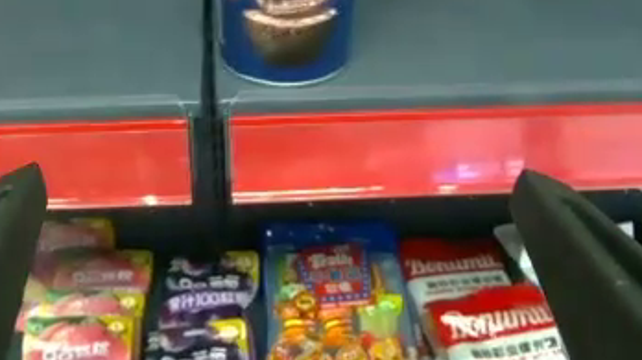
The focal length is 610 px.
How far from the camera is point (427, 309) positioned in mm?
668

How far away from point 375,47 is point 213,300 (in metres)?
0.421

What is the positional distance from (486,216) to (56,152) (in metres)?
0.620

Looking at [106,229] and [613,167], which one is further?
[106,229]

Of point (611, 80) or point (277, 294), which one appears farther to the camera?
point (277, 294)

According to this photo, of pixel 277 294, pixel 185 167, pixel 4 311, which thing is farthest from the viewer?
pixel 277 294

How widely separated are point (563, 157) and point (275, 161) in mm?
134

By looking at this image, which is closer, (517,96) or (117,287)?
(517,96)

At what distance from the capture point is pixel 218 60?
304 mm

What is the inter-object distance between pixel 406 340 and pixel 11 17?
482mm

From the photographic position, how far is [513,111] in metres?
0.292

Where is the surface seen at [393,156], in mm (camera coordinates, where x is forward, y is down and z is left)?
(288, -10, -33)

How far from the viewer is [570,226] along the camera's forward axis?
4.49 inches

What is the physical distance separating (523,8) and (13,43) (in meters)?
0.282

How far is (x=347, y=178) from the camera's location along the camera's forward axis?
287 mm

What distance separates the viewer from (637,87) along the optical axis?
0.305m

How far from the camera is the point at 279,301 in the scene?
0.648 metres

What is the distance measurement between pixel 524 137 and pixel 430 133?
1.73 inches

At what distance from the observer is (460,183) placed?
296mm

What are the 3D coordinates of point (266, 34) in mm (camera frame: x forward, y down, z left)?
(275, -65, 25)

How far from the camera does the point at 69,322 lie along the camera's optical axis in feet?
1.965

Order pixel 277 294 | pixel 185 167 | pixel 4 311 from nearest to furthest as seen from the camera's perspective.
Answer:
pixel 4 311, pixel 185 167, pixel 277 294

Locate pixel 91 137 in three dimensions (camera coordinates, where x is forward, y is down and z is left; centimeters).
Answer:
(26.5, -1.9, 10.4)
